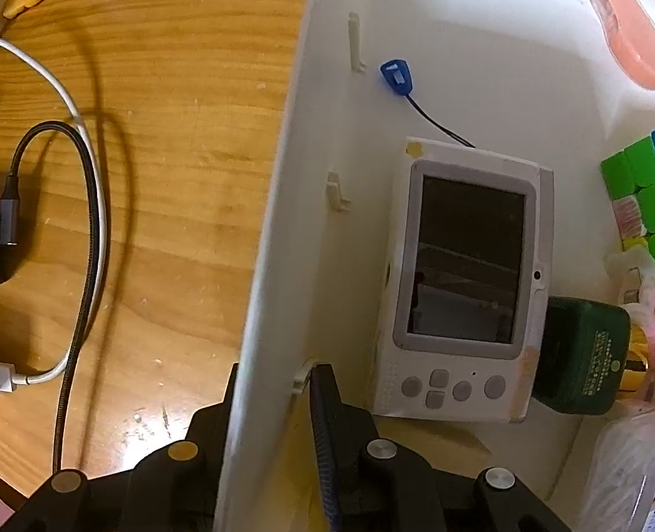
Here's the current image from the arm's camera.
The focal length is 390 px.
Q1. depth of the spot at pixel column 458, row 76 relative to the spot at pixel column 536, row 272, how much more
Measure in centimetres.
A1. 6.0 centimeters

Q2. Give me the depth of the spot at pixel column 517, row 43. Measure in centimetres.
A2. 30.7 centimeters

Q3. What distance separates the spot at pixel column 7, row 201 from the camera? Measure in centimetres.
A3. 29.1 centimeters

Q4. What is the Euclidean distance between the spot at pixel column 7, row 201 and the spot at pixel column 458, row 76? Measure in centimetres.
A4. 46.0 centimeters

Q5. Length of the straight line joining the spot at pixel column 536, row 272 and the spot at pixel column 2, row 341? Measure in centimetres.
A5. 53.1 centimeters

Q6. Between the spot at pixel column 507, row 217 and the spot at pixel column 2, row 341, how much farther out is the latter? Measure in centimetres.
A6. 7.0 centimeters

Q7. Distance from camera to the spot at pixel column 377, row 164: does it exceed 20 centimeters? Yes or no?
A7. yes

